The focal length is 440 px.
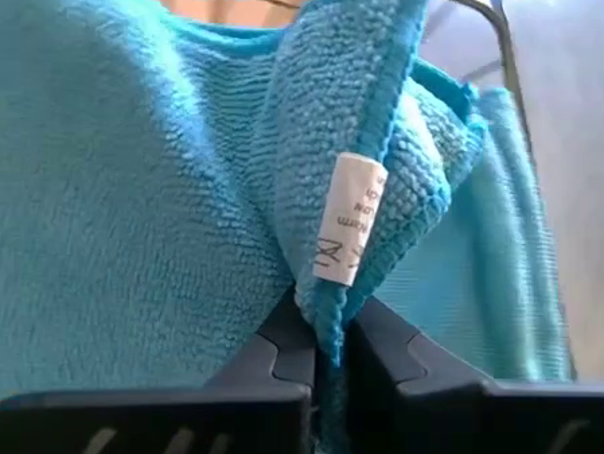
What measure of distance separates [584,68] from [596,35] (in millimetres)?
254

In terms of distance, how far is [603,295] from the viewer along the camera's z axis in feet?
6.162

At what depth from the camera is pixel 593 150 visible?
2.033 metres

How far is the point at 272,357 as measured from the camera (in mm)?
67

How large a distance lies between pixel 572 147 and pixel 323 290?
226.2 cm

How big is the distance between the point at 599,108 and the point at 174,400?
2578 millimetres

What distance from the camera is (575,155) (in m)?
1.967

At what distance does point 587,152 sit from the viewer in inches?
78.93

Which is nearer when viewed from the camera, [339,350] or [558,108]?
[339,350]

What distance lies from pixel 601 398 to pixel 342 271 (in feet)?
0.169

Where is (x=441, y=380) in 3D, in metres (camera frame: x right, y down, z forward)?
(0.019, 0.021, 0.061)

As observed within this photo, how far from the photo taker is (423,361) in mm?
67

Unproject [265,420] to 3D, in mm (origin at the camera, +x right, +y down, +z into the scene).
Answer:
(-3, 16, 36)

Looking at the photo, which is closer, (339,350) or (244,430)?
(244,430)

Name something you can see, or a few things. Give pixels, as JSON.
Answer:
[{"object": "white label", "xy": [349, 236]}]

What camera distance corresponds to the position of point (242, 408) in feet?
0.115

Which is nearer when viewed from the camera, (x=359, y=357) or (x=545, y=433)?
(x=545, y=433)

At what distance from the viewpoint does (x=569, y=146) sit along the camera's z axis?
196.5 centimetres
